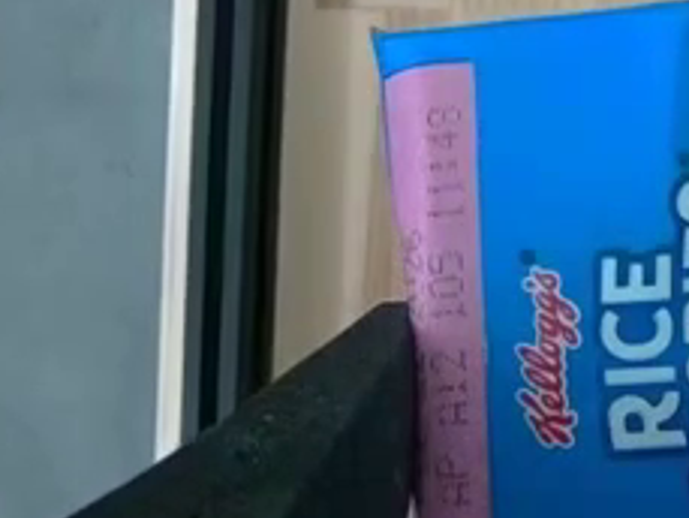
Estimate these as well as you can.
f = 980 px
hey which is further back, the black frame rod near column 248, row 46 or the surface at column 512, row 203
the black frame rod near column 248, row 46

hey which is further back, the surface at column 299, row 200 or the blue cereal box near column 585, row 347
the surface at column 299, row 200

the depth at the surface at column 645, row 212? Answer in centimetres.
about 9.3 cm

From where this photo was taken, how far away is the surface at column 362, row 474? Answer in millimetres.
about 81 mm

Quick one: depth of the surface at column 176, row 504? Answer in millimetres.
about 67 mm

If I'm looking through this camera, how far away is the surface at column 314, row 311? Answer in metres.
about 0.307 m

